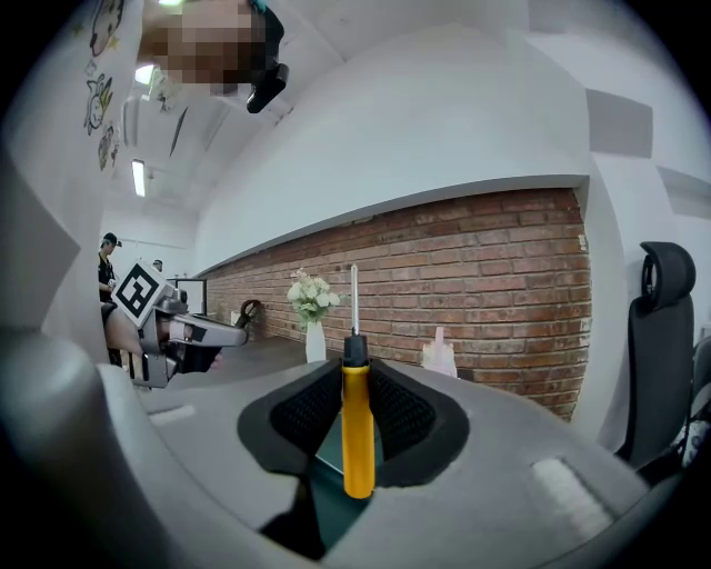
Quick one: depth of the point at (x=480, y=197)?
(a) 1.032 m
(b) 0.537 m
(b)
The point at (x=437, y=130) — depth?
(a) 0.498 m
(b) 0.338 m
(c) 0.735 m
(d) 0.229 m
(a)
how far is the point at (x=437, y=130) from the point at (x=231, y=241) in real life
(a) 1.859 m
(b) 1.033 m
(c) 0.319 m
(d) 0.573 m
(a)
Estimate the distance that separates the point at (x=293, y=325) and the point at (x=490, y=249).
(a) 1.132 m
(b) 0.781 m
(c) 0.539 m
(a)
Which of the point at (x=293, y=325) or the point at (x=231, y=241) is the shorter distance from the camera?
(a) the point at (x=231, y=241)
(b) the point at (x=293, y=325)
(b)
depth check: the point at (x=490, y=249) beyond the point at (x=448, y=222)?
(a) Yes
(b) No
(b)
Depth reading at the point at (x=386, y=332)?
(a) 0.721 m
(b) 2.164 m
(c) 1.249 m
(a)
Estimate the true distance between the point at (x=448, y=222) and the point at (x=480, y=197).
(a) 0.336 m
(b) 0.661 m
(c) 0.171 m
(c)
